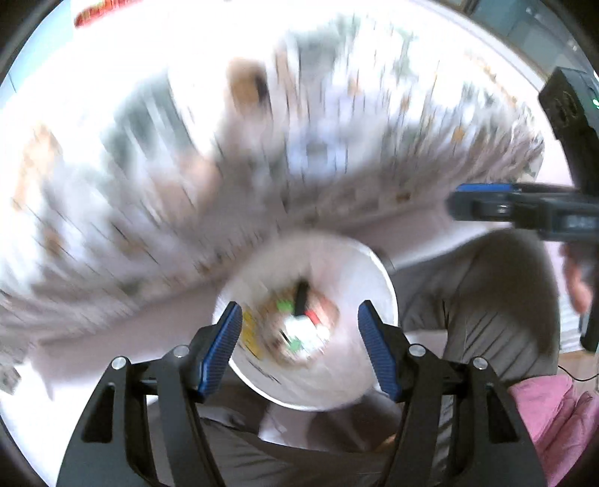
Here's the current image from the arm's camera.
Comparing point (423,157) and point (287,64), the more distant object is point (423,157).
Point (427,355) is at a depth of 2.6 inches.
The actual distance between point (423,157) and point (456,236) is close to 26.9 inches.
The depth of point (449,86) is 5.9 inches.
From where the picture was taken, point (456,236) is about 28.1 inches away.
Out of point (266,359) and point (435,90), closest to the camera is point (435,90).
